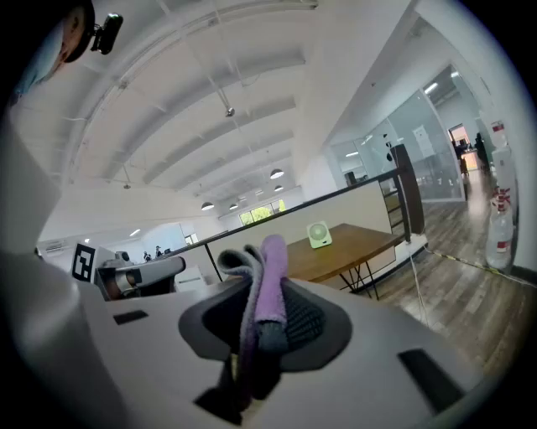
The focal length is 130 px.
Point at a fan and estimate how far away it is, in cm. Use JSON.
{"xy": [318, 236], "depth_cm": 77.4}
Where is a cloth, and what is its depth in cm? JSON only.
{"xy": [266, 286], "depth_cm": 9.3}
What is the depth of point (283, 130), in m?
4.05
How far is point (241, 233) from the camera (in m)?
1.10
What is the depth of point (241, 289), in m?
0.08
